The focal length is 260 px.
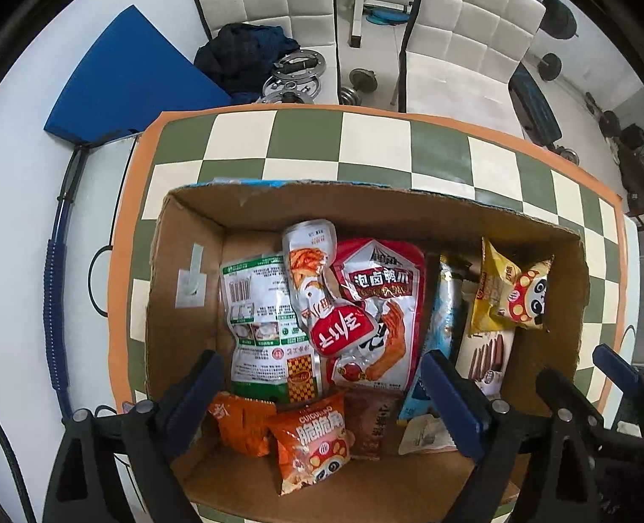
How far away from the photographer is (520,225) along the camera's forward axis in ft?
0.500

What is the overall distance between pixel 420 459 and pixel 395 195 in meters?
0.269

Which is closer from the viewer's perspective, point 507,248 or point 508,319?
point 508,319

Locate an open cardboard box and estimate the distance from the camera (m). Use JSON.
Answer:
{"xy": [184, 295], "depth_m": 0.182}

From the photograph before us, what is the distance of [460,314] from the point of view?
0.211m

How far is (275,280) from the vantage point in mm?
223

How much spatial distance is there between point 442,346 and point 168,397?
0.213m

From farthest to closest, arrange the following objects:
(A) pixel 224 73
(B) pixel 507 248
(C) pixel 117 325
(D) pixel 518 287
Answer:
(A) pixel 224 73 > (C) pixel 117 325 > (B) pixel 507 248 > (D) pixel 518 287

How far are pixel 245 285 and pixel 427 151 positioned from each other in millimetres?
239

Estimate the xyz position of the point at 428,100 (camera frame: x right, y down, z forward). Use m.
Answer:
(0.289, -0.447, 0.574)

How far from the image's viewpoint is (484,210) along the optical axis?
14.1 cm

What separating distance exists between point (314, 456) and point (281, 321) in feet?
0.386

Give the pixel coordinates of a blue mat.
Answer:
[129,88]

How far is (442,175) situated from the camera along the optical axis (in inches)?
10.03

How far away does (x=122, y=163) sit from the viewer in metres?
0.279

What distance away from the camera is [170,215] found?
155mm

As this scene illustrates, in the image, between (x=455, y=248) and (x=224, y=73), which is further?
(x=224, y=73)

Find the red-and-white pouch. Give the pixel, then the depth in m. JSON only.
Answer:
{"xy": [319, 287], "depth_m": 0.214}

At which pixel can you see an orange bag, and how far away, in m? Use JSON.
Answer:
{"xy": [315, 439], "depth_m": 0.168}

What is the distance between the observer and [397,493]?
0.156 m

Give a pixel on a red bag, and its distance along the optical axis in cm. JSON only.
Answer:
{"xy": [383, 312], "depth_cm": 22.5}

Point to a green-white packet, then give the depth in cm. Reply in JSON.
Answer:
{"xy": [260, 321], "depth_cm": 21.5}

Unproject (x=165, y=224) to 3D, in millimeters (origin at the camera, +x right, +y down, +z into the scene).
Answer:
(-105, -27, 151)
